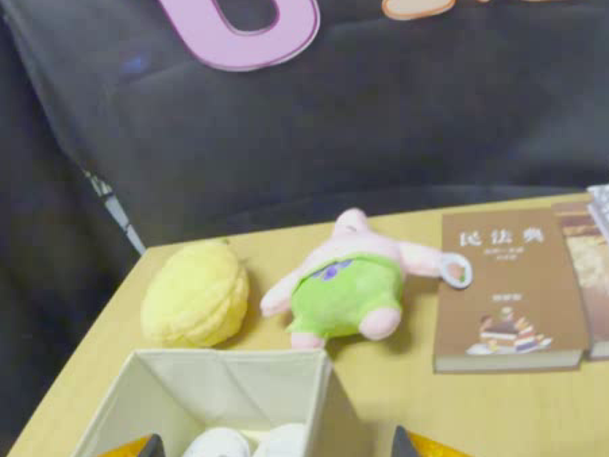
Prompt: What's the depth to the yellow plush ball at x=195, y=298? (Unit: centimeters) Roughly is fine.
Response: 56 centimeters

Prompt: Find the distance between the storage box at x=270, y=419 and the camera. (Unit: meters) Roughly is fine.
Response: 0.39 meters

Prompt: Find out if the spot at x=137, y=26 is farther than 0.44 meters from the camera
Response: yes

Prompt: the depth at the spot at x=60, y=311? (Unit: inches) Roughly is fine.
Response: 31 inches

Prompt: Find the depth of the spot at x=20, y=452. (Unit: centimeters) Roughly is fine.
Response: 49 centimeters

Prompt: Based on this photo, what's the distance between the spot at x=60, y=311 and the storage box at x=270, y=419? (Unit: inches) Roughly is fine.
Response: 24 inches

